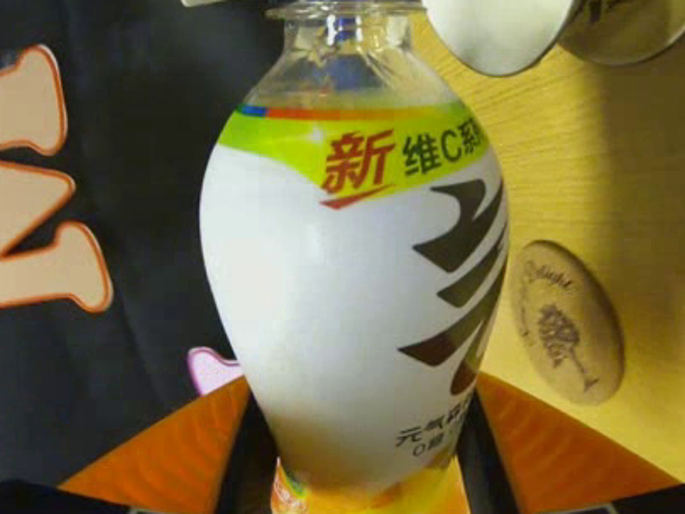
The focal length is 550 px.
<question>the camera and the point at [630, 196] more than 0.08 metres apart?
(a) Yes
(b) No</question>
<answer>a</answer>
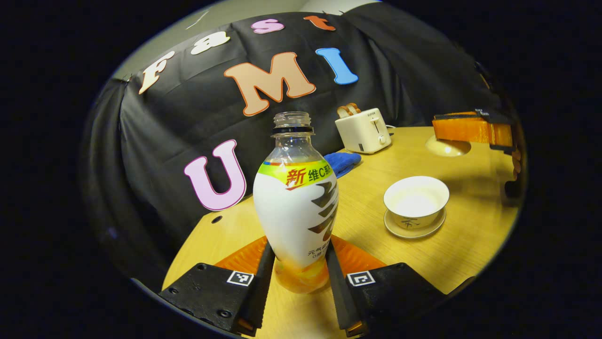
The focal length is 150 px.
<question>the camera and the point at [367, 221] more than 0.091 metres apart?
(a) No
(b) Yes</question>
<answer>b</answer>
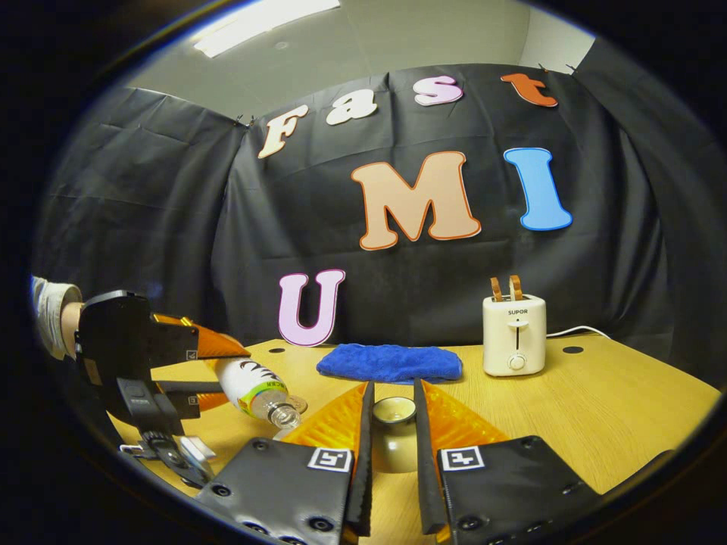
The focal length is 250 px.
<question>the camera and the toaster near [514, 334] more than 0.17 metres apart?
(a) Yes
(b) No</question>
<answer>a</answer>
